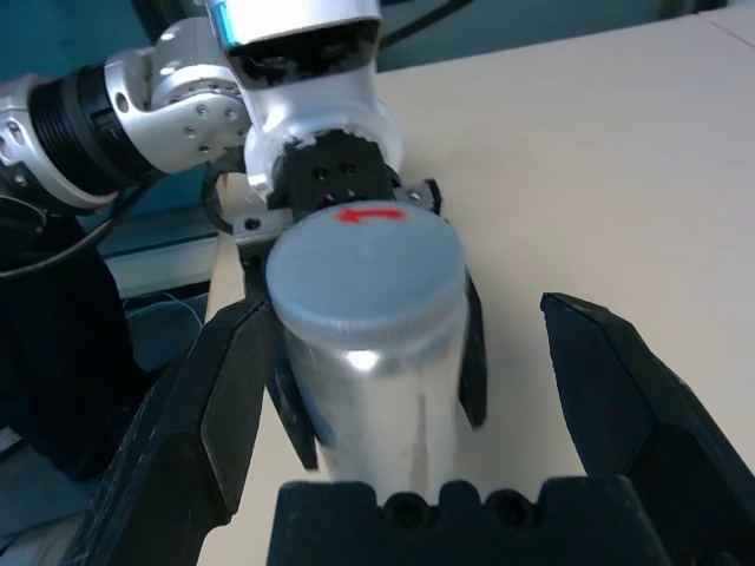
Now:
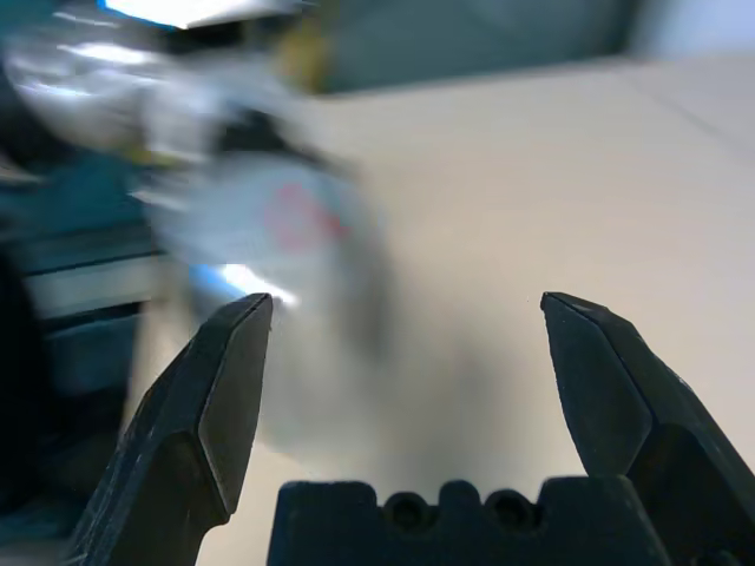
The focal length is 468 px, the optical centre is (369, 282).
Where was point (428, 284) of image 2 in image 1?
[514, 293]
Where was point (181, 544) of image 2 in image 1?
on the gripper
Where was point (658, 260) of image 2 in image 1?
out of view
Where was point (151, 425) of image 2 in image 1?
on the gripper
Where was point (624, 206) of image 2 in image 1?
[743, 203]
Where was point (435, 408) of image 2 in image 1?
[527, 437]
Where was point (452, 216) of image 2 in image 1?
[538, 214]
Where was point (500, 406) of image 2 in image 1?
hidden
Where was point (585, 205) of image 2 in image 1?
[694, 201]
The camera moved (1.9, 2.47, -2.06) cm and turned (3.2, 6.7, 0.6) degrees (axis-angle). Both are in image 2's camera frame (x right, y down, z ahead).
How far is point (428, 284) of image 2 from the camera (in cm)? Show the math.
Match in image 1: (514, 293)
Lens distortion: small
With the camera's turn undone = (514, 293) rotated by (-3.2, -6.7, -0.6) degrees = (456, 317)
Parallax in y = 317 - 284 = 33 px
Pixels from centre = 317 - 282 = 35 px
Depth = (focal length × move down - pixels from centre × move ahead) / parallax = (468 × 2.47 - 35 × (-2.06)) / 33 = (1155.96 - (-72.1)) / 33 = 1228.06 / 33 = 37.2 cm
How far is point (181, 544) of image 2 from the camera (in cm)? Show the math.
Match in image 1: it moves with the camera, so can't triangulate
Estimated depth ≈ 7.4 cm
